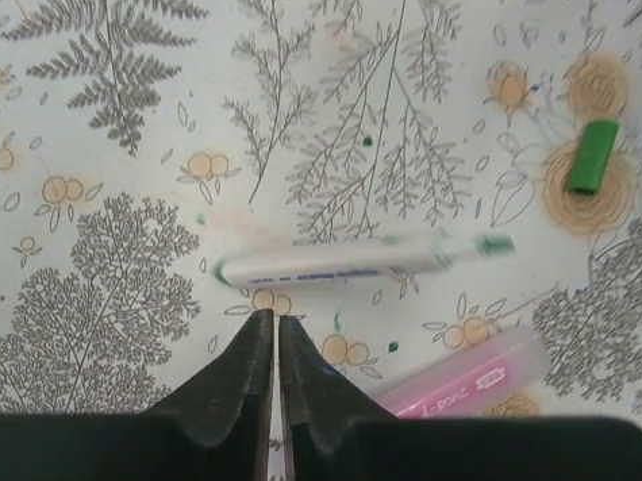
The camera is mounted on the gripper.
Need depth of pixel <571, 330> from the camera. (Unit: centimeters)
23.5 centimeters.
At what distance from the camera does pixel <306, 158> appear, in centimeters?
22.1 centimeters.
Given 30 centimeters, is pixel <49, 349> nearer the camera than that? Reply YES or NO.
YES.
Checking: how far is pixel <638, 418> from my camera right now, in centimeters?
23.8 centimeters.
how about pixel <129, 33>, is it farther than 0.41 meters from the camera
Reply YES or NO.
NO.
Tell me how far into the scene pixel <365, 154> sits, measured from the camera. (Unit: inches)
8.8 inches.
